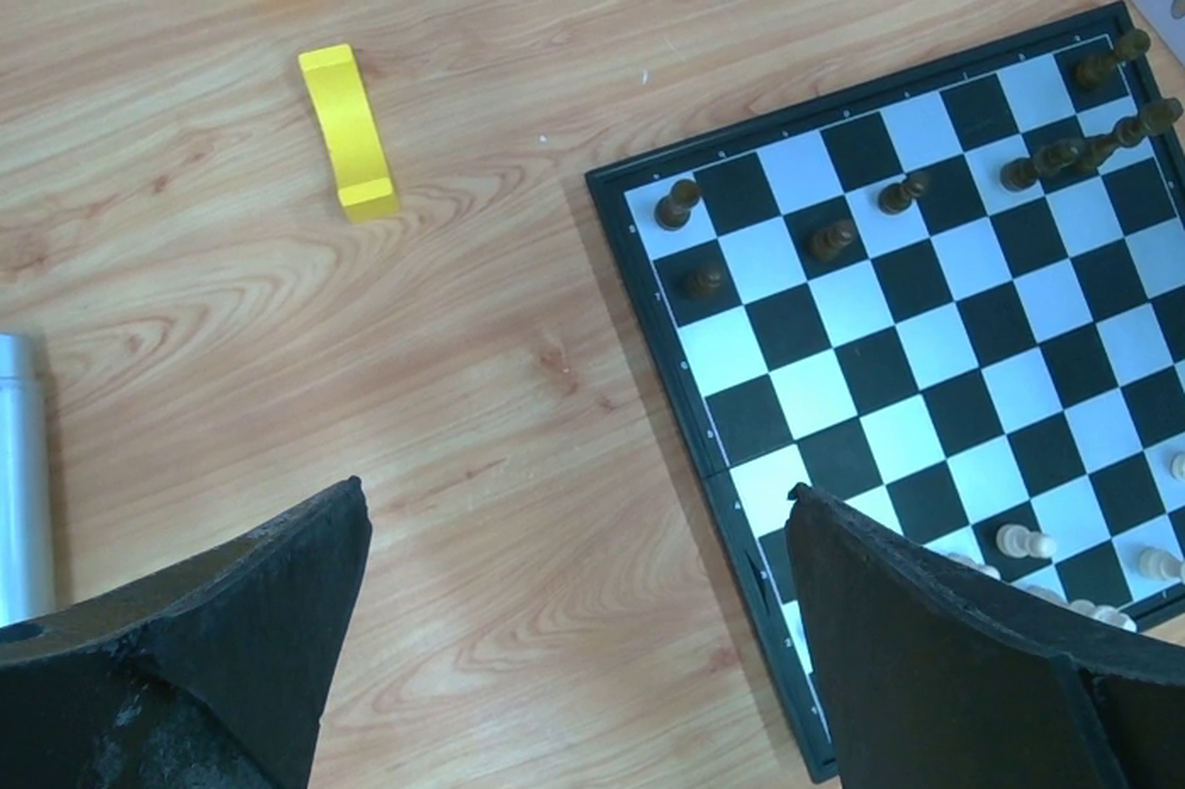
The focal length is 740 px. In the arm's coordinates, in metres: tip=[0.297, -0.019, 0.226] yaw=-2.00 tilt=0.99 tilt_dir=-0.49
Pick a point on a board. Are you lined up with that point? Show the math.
Board: pixel (937, 365)
Spot straight below the gripper: (541, 491)
Offset right in the image ≈ 0.199 m
Offset up in the image ≈ 0.065 m
Image right, in the arm's axes = (cos(yaw), sin(yaw)) = (cos(-2.00), sin(-2.00)) = (-0.416, -0.909)
Image up, in the arm's axes = (-sin(yaw), cos(yaw)) = (0.909, -0.416)
Move = offset right · image right + offset up · image up = 0.199 · (-0.416, -0.909) + 0.065 · (0.909, -0.416) = (-0.024, -0.208) m
New position = tip + move = (0.297, -0.019) + (-0.024, -0.208) = (0.273, -0.227) m
Distance to move = √((-0.024)² + (-0.208)²) = 0.209 m
Lined up (within 0.02 m)? 0.209 ≥ 0.02, so no
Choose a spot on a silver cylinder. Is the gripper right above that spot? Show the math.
Silver cylinder: pixel (0, 484)
Spot straight below the gripper: (541, 491)
Offset right in the image ≈ -0.230 m
Offset up in the image ≈ 0.001 m
Image right, in the arm's axes = (cos(yaw), sin(yaw)) = (cos(-2.00), sin(-2.00)) = (-0.416, -0.909)
Image up, in the arm's axes = (-sin(yaw), cos(yaw)) = (0.909, -0.416)
Move = offset right · image right + offset up · image up = -0.230 · (-0.416, -0.909) + 0.001 · (0.909, -0.416) = (0.097, 0.209) m
New position = tip + move = (0.297, -0.019) + (0.097, 0.209) = (0.394, 0.190) m
Distance to move = √(0.097² + 0.209²) = 0.230 m
Lined up (within 0.02 m)? 0.230 ≥ 0.02, so no
